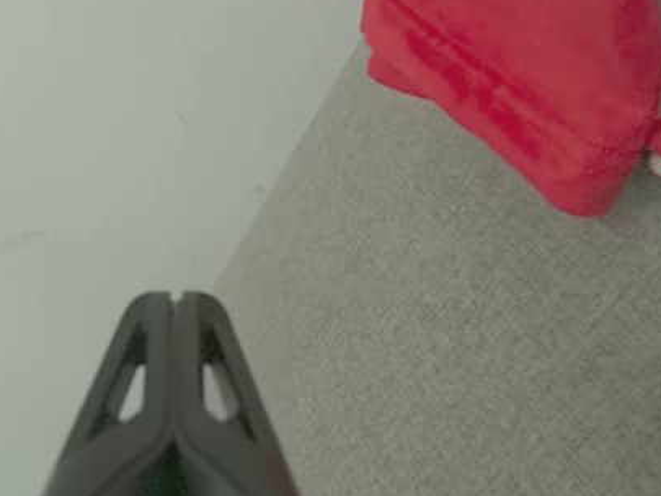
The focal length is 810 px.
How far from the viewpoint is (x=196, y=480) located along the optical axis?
0.08m

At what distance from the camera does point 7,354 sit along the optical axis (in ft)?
1.39

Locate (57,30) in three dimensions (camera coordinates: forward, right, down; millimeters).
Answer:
(374, -132, -106)

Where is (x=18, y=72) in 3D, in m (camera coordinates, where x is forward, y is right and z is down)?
(0.375, -0.152, -0.086)

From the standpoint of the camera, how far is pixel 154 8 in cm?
38.3

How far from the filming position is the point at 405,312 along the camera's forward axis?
27.8 centimetres

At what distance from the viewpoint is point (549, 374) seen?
0.719 ft

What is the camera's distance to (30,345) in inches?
16.73

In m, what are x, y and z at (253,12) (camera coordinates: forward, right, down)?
(0.405, -0.038, -0.120)

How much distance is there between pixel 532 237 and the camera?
0.24 m

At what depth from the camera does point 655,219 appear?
21.0 cm

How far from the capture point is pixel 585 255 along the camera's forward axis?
0.22m
